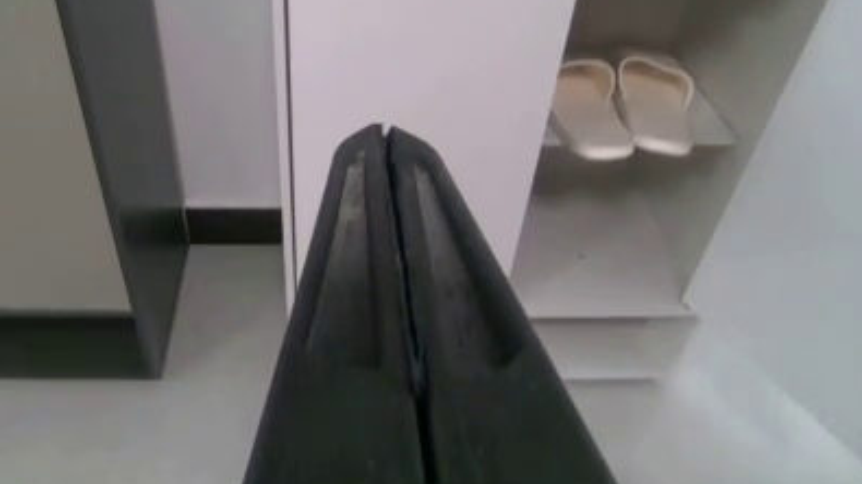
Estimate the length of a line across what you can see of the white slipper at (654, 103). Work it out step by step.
True size ≈ 7.6 cm
Endpoints: (620, 103), (688, 103)
Size in the image = 688 - 620 = 68 px
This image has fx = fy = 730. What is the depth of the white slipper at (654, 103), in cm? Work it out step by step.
Depth = focal length × true size / size in the image = 730 × 7.6 / 68 = 81.6 cm
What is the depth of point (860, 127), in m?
0.633
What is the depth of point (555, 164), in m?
1.046
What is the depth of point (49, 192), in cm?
73.9
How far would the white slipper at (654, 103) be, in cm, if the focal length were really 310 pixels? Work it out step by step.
Depth = focal length × true size / size in the image = 310 × 7.6 / 68 = 34.6 cm
